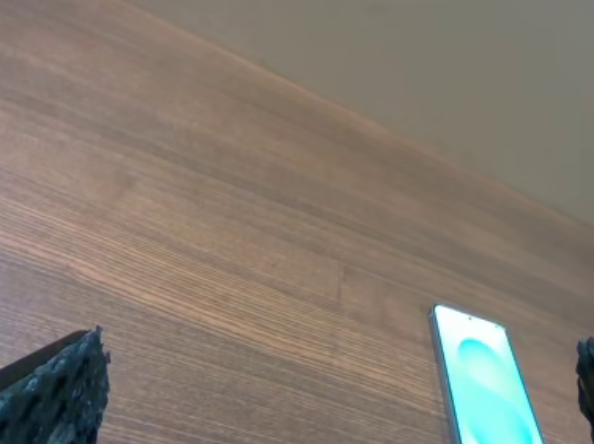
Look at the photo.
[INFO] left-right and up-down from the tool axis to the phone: 3.5 inches to the right, 8.3 inches down
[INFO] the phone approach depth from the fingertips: 6.3 inches
